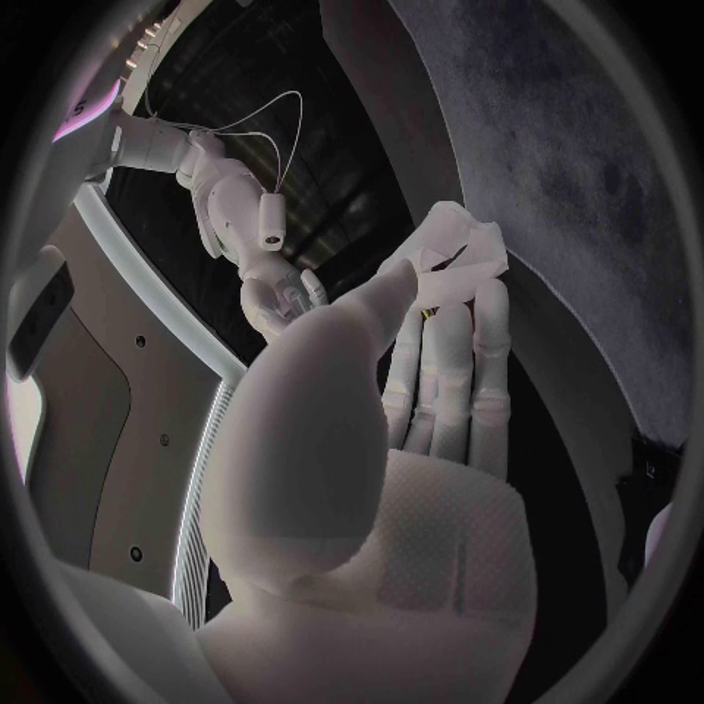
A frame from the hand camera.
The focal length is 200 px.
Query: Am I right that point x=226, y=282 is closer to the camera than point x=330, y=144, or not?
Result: Nope.
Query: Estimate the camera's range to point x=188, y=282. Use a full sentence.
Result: Seen from the camera, point x=188, y=282 lies at a depth of 110.8 centimeters.
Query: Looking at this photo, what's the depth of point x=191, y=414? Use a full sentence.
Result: Point x=191, y=414 appears at a camera distance of 108.2 centimeters.
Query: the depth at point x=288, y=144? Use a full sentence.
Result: The camera sees point x=288, y=144 at a depth of 72.4 centimeters.
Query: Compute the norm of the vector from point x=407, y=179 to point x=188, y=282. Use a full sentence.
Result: distance from point x=407, y=179 to point x=188, y=282 is roughly 149.7 centimeters
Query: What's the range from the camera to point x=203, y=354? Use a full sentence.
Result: From the lens, point x=203, y=354 is about 125.6 centimeters away.
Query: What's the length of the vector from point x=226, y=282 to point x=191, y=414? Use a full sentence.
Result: Between point x=226, y=282 and point x=191, y=414, the distance is 77.2 centimeters.
